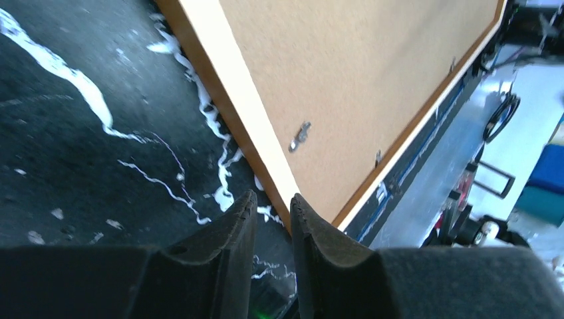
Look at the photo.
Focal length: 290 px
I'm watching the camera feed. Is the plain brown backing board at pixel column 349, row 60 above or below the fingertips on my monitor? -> Above.
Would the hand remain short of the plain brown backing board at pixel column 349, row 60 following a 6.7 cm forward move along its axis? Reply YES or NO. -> YES.
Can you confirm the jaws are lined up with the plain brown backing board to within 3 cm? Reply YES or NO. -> NO.
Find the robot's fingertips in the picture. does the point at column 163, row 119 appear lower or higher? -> Higher.
